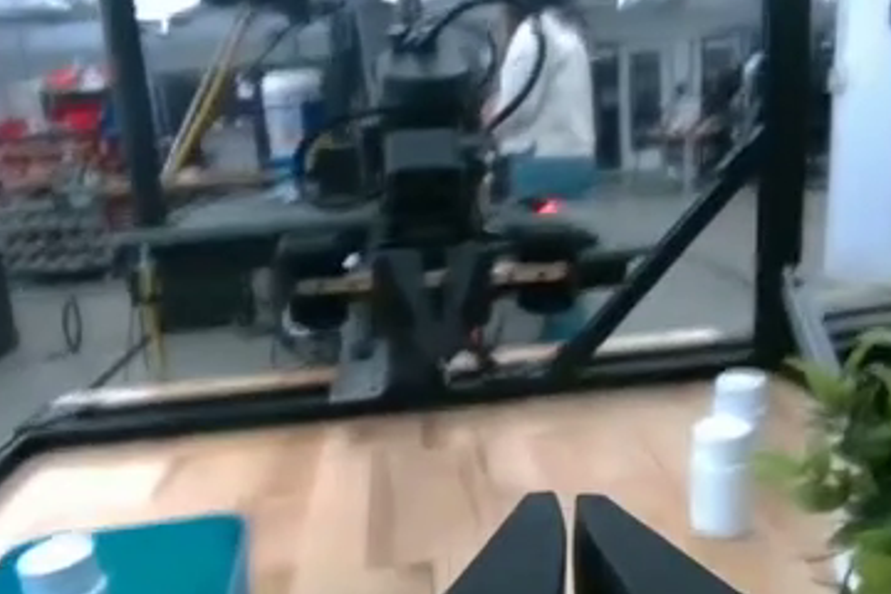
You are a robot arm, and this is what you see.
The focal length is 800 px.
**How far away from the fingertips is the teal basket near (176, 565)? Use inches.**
15.3

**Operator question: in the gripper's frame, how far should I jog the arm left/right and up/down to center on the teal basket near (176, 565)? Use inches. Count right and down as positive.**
-7.3, 7.3

